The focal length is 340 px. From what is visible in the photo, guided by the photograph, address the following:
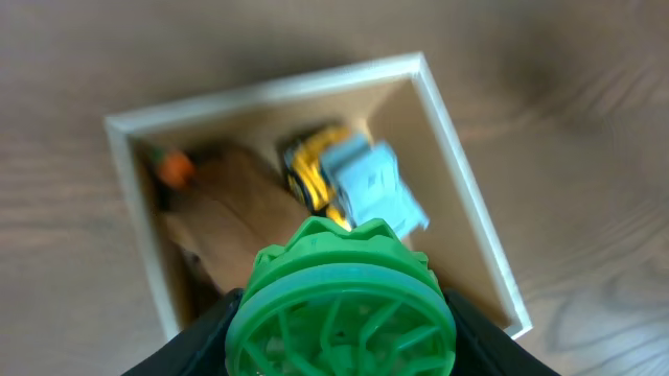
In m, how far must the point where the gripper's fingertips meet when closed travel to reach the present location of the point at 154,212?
0.139

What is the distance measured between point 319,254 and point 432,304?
0.026m

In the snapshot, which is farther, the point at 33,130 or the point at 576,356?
the point at 576,356

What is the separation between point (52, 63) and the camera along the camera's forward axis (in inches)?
9.94

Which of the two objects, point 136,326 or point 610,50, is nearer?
point 136,326

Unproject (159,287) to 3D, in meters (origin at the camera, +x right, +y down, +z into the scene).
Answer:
(-0.088, 0.049, 0.167)

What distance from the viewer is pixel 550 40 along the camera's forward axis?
1.387 feet

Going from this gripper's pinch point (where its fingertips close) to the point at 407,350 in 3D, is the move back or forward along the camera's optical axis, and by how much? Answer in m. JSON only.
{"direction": "back", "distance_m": 0.020}

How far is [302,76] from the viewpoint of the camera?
31.1 centimetres

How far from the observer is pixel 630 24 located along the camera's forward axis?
18.85 inches

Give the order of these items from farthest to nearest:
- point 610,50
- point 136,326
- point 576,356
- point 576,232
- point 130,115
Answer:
point 610,50 > point 576,232 > point 576,356 > point 130,115 > point 136,326

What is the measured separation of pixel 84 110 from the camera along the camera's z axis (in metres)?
0.253

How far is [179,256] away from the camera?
0.233m

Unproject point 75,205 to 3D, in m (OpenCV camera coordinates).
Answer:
(-0.186, 0.012, 0.239)

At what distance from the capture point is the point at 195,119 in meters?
0.184

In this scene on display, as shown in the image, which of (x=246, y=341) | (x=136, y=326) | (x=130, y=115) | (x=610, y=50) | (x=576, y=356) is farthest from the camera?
(x=610, y=50)

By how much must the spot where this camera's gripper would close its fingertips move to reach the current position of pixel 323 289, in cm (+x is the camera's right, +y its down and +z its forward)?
(-0.2, -1.4, -2.8)

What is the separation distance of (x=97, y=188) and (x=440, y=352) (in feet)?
0.863

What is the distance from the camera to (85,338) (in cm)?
22.6

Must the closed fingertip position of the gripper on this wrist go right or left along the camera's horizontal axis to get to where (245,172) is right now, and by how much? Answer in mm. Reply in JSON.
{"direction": "left", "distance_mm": 55}

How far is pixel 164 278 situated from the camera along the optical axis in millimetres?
172

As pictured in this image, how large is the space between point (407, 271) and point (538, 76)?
42.8 centimetres

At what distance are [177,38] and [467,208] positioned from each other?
269mm

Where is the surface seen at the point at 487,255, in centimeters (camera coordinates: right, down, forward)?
(9.8, 4.3, 21.9)

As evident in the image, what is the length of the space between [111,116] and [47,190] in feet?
0.223

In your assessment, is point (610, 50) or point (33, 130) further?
point (610, 50)
